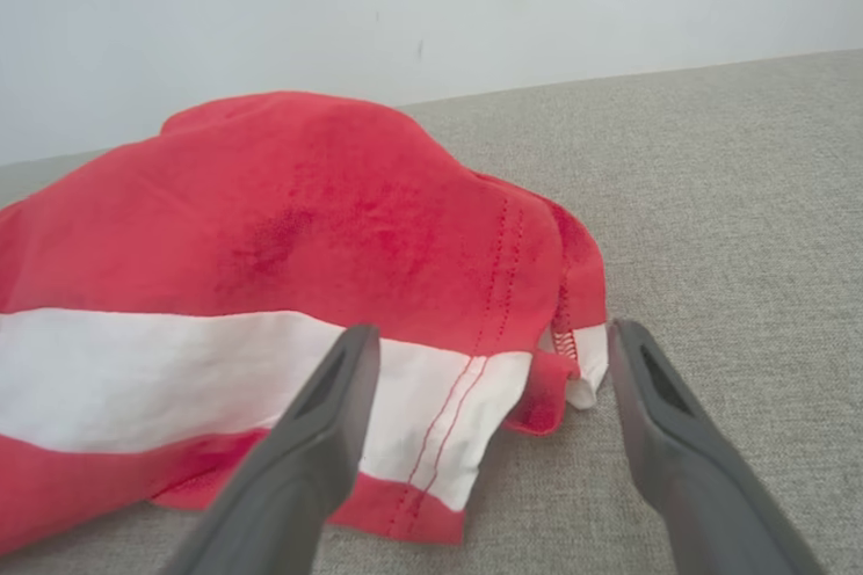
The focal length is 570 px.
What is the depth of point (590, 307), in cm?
17.9
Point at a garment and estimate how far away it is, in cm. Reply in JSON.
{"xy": [233, 257], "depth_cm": 15.4}
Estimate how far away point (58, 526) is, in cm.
16.0
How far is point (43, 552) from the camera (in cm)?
16.9
